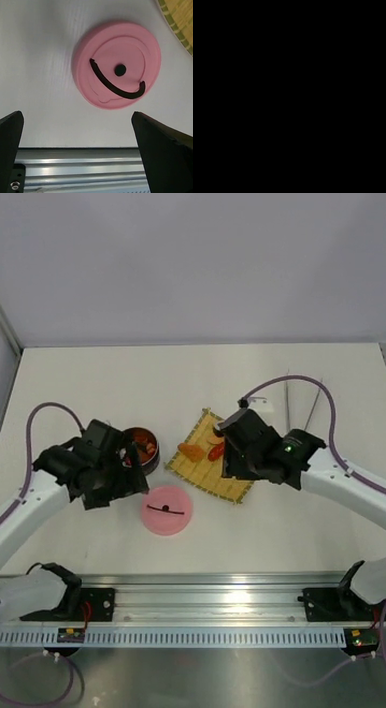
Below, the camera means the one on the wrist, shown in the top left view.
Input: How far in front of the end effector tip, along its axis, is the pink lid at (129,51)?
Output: 11.8 cm in the pointing direction.
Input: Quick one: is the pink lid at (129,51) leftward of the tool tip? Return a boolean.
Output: False
